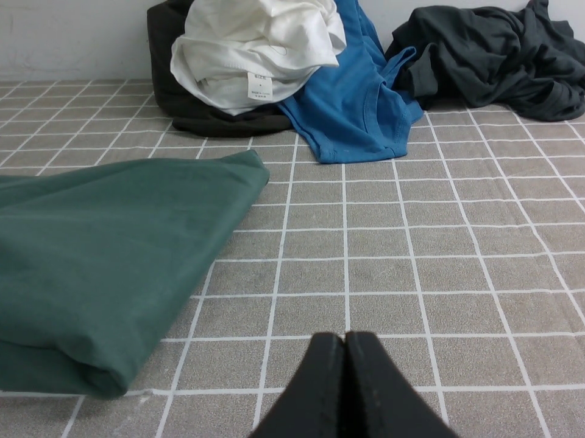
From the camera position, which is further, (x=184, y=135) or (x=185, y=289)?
(x=184, y=135)

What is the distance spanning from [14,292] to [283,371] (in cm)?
15.2

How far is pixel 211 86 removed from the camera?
1.949 feet

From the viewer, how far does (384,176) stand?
49.8 centimetres

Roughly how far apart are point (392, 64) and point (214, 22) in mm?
196

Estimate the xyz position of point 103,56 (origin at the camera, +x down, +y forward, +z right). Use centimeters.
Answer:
(-22.3, 78.2, -25.8)

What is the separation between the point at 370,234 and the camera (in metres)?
0.42

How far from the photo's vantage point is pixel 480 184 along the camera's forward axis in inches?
18.72

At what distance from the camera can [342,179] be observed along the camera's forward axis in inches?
19.69

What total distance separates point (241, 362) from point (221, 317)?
4.2 cm

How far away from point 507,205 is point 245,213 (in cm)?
21.2

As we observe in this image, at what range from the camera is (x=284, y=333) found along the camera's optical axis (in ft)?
1.10

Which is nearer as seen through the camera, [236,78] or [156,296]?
[156,296]

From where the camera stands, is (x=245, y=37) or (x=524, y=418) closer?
(x=524, y=418)

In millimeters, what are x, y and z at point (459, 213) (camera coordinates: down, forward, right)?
(-5, 439, 134)

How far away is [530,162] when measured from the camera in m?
0.50

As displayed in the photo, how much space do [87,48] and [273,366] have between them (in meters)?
0.62

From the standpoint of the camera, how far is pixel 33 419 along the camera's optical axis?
297 millimetres

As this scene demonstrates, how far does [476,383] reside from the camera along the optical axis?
0.963 feet

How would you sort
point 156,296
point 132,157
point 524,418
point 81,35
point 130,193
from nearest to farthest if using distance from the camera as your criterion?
1. point 524,418
2. point 156,296
3. point 130,193
4. point 132,157
5. point 81,35

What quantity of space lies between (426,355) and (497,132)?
1.080 ft

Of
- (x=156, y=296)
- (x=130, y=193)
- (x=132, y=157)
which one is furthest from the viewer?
(x=132, y=157)

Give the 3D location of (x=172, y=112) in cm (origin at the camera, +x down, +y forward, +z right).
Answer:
(-11.9, 62.8, -13.3)
